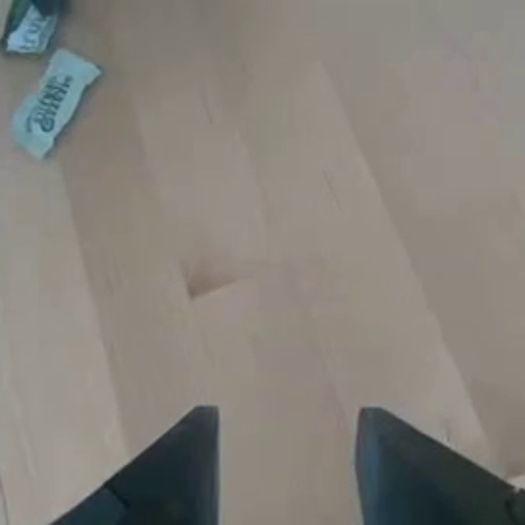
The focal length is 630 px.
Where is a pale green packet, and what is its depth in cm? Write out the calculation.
Position in the image: (45, 109)
Edge pixels: (22, 146), (80, 59)
Apparent size = √((80 − 22)² + (146 − 59)²) = 105 px
Physical size ≈ 5.7 cm
Depth = focal length × physical size / apparent size = 630 × 5.7 / 105 = 34.2 cm
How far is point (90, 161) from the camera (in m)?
0.32
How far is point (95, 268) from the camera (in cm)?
30.5
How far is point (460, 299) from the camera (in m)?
0.25
